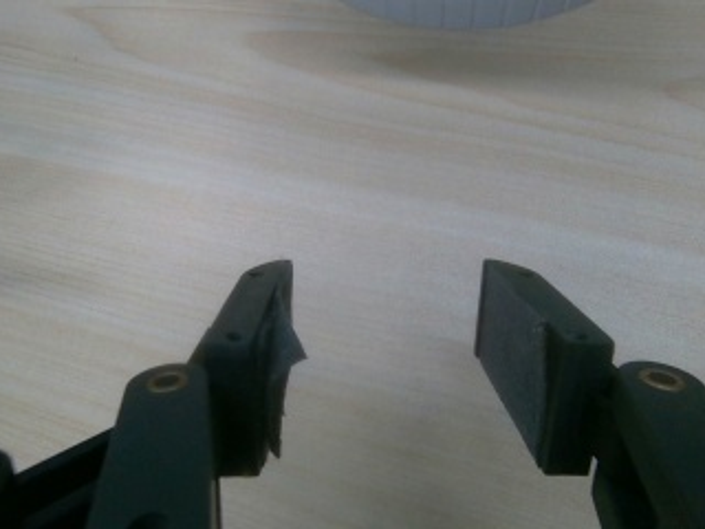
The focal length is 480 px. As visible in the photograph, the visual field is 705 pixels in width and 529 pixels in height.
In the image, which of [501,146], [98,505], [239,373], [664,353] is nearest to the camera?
[98,505]

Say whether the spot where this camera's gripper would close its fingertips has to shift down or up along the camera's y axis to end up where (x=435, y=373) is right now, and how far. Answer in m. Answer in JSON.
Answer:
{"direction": "down", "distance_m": 0.024}

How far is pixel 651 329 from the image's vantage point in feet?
0.424

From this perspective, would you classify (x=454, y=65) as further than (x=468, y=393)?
Yes

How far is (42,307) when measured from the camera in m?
0.158

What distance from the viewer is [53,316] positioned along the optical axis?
0.156 meters

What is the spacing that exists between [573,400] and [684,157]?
0.107m

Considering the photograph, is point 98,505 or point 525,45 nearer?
point 98,505

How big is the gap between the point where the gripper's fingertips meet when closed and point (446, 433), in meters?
0.046

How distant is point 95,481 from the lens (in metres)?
0.062

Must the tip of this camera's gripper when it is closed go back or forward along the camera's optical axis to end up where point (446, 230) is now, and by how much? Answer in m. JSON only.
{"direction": "forward", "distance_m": 0.033}

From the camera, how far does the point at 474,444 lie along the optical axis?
0.128 meters

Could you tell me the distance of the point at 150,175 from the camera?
167mm

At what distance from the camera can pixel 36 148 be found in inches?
7.00

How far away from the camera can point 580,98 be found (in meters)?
0.152

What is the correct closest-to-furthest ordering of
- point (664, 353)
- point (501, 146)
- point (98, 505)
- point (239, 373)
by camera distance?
1. point (98, 505)
2. point (239, 373)
3. point (664, 353)
4. point (501, 146)

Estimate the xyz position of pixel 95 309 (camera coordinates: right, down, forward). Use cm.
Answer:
(-8.4, 1.5, 15.5)

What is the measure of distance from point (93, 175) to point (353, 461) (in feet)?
0.438

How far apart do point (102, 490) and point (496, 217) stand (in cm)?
12.4

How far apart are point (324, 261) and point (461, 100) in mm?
70

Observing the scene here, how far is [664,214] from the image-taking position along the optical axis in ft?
0.451

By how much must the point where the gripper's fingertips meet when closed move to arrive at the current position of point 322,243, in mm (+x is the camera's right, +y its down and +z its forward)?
(-16, -13, 38)

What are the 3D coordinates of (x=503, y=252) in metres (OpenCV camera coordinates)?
(0.044, -0.004, 0.141)

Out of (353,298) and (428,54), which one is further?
(428,54)

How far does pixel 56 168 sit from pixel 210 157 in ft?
0.199

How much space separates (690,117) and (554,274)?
0.065 metres

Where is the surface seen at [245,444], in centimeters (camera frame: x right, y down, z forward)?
(-1.7, 2.8, 7.4)
